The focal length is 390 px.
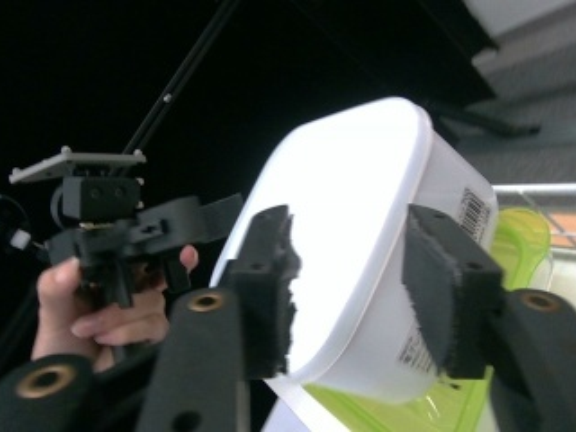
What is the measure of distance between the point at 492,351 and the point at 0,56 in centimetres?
120.8

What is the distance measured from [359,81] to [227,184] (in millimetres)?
603

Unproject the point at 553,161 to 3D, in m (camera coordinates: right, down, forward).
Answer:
(0.850, -0.176, 1.190)

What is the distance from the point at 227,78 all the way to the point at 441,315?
1210mm

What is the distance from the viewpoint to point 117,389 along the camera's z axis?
6.5 centimetres

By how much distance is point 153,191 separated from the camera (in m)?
1.143

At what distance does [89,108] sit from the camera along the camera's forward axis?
1054 mm

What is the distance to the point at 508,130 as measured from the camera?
1.341 metres

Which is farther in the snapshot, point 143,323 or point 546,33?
point 546,33

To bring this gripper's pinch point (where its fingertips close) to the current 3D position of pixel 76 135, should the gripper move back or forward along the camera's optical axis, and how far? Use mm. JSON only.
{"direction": "forward", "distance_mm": 939}

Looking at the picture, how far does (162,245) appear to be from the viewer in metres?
0.228

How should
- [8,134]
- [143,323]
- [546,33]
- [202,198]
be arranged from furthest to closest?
1. [546,33]
2. [202,198]
3. [8,134]
4. [143,323]

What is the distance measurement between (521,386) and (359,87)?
143.2 centimetres

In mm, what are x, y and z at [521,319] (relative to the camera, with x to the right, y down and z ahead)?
(39, 18, 63)

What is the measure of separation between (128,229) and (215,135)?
100.3 cm

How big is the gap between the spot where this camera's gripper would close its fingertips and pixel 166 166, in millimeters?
1108

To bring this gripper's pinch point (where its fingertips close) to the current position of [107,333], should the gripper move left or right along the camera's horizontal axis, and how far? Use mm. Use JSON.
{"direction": "left", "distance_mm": 146}

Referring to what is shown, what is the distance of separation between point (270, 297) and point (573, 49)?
68.32 inches

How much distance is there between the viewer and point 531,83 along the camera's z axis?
140.7 centimetres

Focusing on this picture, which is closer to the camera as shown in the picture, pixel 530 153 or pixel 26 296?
pixel 26 296

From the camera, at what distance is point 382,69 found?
140.2 centimetres

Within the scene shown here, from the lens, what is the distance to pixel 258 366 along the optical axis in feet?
0.262

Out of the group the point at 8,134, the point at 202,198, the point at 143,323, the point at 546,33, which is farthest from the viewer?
the point at 546,33

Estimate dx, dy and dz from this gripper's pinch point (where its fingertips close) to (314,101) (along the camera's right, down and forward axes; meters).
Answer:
(0.074, -0.397, 1.213)

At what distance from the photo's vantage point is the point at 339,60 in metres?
1.334

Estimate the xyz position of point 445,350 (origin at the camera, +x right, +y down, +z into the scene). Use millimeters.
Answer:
(32, 28, 78)
